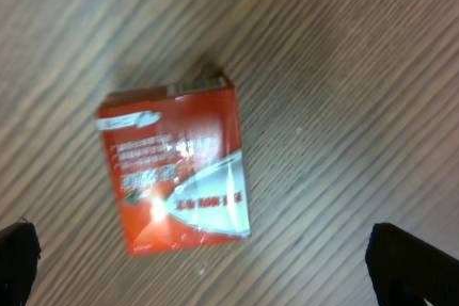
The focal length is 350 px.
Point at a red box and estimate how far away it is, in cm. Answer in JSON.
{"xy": [169, 126], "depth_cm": 17.7}
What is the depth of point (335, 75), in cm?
20.6
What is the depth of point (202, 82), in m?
0.195
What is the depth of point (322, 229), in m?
0.232
